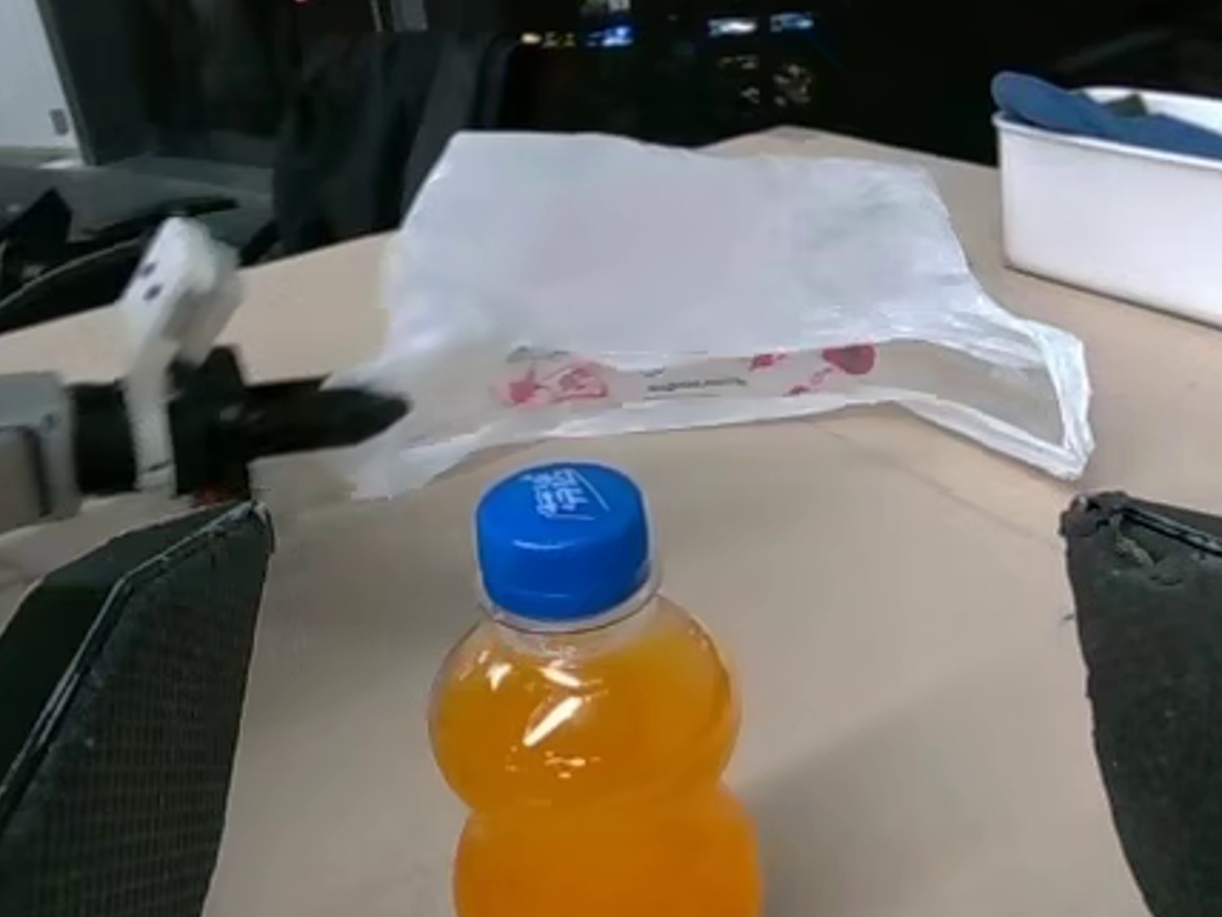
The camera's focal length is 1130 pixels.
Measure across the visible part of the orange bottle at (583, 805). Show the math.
Real size ≈ 4.8 cm
Edge pixels: (465, 821), (726, 786)
Size in the image = sqrt((726 - 465)^2 + (821 - 786)^2) = 263 px
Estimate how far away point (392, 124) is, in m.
1.041
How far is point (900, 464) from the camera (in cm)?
45.8
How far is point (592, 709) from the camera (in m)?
0.183
